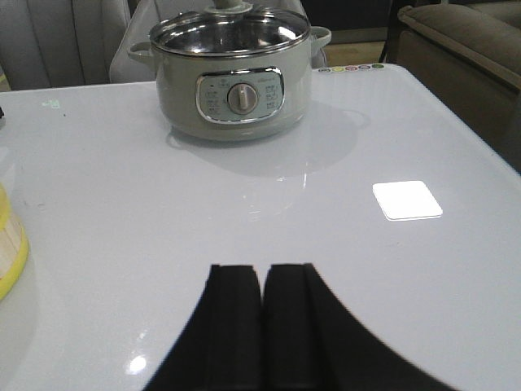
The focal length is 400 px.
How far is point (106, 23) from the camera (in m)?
1.339
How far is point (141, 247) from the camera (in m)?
0.440
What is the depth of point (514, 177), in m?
0.517
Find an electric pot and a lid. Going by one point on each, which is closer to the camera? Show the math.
Electric pot: pixel (230, 64), depth ≈ 52.0 cm
Lid: pixel (180, 34), depth ≈ 61.2 cm
Comparison: 52.0 < 61.2
Closer: electric pot
